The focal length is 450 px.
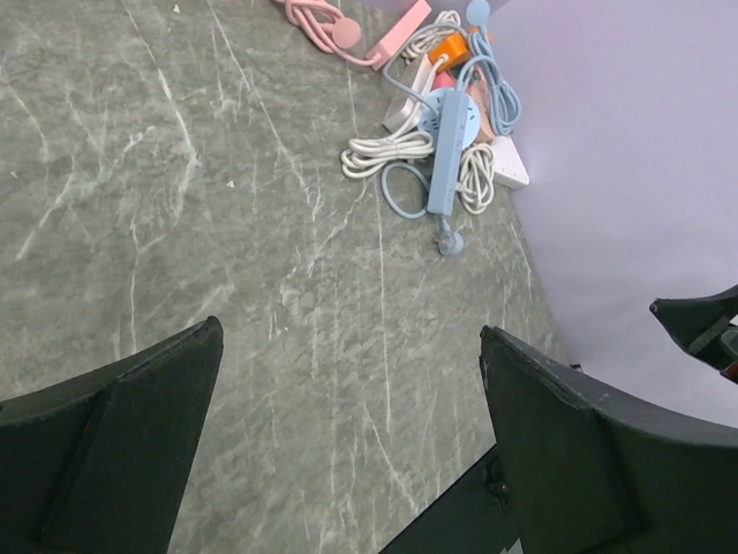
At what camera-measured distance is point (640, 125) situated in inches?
29.35

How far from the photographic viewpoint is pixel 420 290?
625mm

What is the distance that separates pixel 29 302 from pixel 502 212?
0.732m

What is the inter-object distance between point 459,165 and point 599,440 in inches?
25.23

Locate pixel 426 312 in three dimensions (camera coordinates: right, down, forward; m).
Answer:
(0.080, 0.044, 0.621)

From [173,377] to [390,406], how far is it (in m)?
0.445

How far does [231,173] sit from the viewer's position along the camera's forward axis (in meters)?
0.466

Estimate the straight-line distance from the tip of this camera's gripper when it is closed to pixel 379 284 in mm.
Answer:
426

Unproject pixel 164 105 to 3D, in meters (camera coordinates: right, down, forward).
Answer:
(-0.197, -0.169, 0.435)

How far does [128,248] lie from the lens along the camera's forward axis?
0.380m

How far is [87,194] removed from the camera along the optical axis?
0.368 meters

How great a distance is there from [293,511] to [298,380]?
0.399 ft

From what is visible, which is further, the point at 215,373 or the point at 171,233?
the point at 171,233

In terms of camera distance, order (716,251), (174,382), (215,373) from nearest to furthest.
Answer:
(174,382), (215,373), (716,251)

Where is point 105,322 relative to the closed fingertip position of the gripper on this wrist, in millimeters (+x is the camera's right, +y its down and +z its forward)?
(-201, 16, 205)

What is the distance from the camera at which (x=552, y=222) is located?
34.49 inches

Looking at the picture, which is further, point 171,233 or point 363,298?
point 363,298

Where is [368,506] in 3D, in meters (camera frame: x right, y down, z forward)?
(0.001, 0.240, 0.478)

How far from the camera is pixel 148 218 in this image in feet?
1.305

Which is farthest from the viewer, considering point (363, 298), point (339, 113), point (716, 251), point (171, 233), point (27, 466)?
point (716, 251)

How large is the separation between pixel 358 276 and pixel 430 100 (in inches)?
11.46

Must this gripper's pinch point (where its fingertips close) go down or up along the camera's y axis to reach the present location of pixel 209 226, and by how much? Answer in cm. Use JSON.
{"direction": "up", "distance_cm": 6.9}

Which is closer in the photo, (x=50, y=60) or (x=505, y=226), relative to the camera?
(x=50, y=60)

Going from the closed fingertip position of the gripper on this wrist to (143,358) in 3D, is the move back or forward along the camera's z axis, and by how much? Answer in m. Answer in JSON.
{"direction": "back", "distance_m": 0.041}

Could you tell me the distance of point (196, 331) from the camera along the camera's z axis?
13.3cm

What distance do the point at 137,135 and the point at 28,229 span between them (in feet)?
0.419

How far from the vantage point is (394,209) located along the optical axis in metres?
0.630
